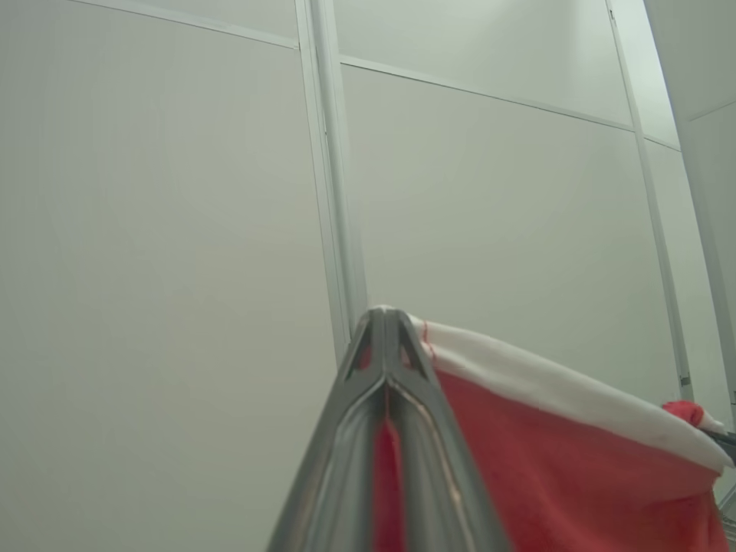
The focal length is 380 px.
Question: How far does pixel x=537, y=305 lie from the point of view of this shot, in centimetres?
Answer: 81.4 centimetres

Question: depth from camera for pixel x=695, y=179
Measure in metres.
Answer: 1.034 metres

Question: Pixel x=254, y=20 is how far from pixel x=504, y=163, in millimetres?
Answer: 564 millimetres

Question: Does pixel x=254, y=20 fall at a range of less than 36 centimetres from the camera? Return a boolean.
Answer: false

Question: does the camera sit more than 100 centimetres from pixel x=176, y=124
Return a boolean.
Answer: false

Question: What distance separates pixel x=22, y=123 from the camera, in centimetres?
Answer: 47.9 centimetres

